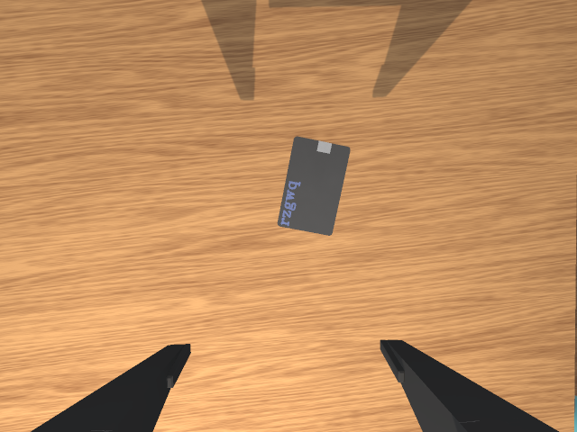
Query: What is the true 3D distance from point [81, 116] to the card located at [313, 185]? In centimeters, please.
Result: ~21.8 cm
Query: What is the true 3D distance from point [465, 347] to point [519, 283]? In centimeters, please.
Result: ~8.5 cm
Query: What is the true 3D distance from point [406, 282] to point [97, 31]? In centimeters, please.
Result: ~36.5 cm
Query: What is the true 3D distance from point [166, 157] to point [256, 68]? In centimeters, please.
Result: ~11.4 cm
